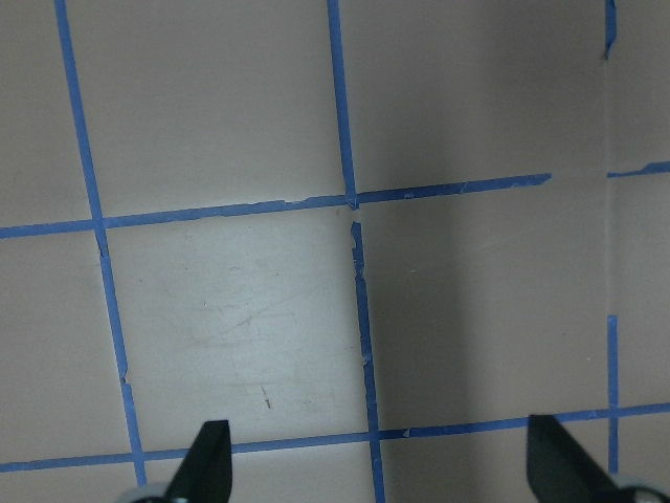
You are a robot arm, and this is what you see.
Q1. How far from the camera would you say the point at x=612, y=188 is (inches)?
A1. 17.8 inches.

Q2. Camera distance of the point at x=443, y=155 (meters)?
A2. 0.446 meters.

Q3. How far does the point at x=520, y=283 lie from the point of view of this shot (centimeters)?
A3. 46.5 centimeters.

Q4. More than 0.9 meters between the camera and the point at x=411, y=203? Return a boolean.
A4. False

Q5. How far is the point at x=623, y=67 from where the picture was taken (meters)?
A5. 0.434 meters.

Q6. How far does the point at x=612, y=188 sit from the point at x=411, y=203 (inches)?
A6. 7.4 inches.

